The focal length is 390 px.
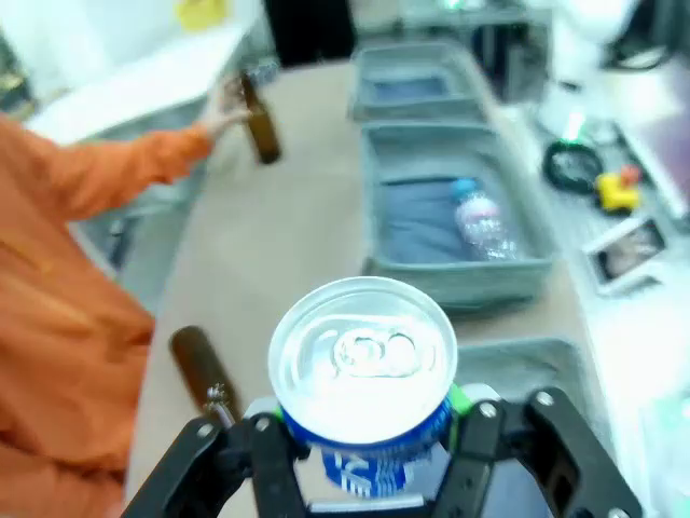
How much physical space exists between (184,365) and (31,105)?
2098 mm

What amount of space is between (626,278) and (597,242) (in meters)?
0.096

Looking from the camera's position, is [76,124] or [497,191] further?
[76,124]

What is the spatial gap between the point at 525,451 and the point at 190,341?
0.430 m

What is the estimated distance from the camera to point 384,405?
104mm

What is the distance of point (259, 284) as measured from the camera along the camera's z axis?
0.551 metres

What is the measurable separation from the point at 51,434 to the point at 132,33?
1.983 metres

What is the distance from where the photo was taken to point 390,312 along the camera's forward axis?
4.85 inches

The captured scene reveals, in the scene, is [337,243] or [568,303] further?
[337,243]

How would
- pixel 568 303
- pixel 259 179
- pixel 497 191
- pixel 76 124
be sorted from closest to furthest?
pixel 568 303
pixel 497 191
pixel 259 179
pixel 76 124

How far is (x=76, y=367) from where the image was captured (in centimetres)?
40.8

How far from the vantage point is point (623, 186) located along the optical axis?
0.631m

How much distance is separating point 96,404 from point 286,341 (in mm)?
472

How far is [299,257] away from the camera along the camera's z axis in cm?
56.8

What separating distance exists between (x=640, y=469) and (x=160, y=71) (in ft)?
5.694

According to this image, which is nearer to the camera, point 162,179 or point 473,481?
point 473,481

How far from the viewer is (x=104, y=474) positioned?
0.417 metres

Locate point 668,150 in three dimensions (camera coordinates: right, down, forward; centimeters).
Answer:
(74.8, -26.4, 65.2)

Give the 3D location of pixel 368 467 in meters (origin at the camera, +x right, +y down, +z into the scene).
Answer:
(0.007, 0.062, 0.108)

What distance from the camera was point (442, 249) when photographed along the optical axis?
1.712 feet

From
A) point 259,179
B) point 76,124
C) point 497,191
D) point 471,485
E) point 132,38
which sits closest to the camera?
point 471,485

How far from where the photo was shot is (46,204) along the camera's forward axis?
1.438 feet

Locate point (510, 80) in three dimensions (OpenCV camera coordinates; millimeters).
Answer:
(871, -971, 1778)
